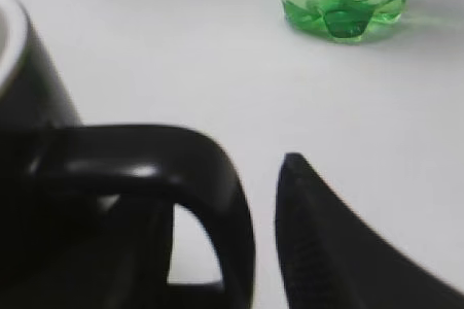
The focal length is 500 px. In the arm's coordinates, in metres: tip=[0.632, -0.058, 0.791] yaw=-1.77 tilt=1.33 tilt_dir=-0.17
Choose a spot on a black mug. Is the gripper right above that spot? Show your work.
Black mug: pixel (26, 181)
Where the gripper would land: (240, 273)
Gap right in the picture ≈ -0.029 m
Gap up in the picture ≈ -0.022 m (measured in the arm's xy plane; from this camera angle, the point appears above the landing spot)
Picture right, in the arm's axes = (cos(yaw), sin(yaw)) = (cos(-1.77), sin(-1.77)) = (-0.198, -0.980)
Picture up, in the arm's axes = (-sin(yaw), cos(yaw)) = (0.980, -0.198)
Move = gap right * picture right + gap up * picture up = -0.029 * (-0.198, -0.980) + (-0.022) * (0.980, -0.198) = (-0.016, 0.033) m
New position = tip + move = (0.632, -0.058) + (-0.016, 0.033) = (0.616, -0.025) m
Distance to move = sqrt((-0.016)^2 + 0.033^2) = 0.037 m
Lined up (within 0.02 m)? 0.037 >= 0.02, so no
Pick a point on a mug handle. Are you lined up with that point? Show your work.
Mug handle: pixel (163, 163)
Where the gripper would land: (240, 273)
Gap right in the picture ≈ -0.007 m
Gap up in the picture ≈ -0.021 m (measured in the arm's xy plane; from this camera angle, the point appears above the landing spot)
Picture right, in the arm's axes = (cos(yaw), sin(yaw)) = (cos(-1.77), sin(-1.77)) = (-0.198, -0.980)
Picture up, in the arm's axes = (-sin(yaw), cos(yaw)) = (0.980, -0.198)
Move = gap right * picture right + gap up * picture up = -0.007 * (-0.198, -0.980) + (-0.021) * (0.980, -0.198) = (-0.019, 0.011) m
New position = tip + move = (0.632, -0.058) + (-0.019, 0.011) = (0.613, -0.047) m
Distance to move = sqrt((-0.019)^2 + 0.011^2) = 0.022 m
Lined up (within 0.02 m)? 0.022 >= 0.02, so no
